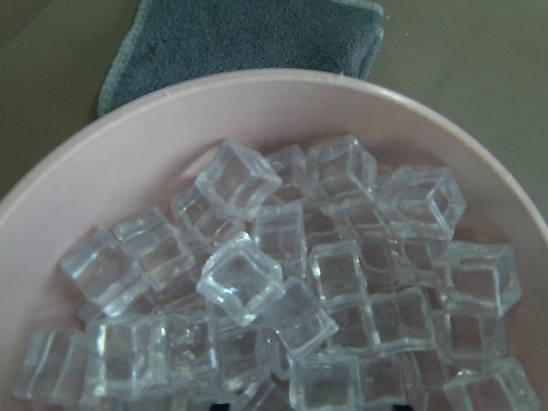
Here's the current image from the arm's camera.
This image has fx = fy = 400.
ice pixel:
(249, 273)
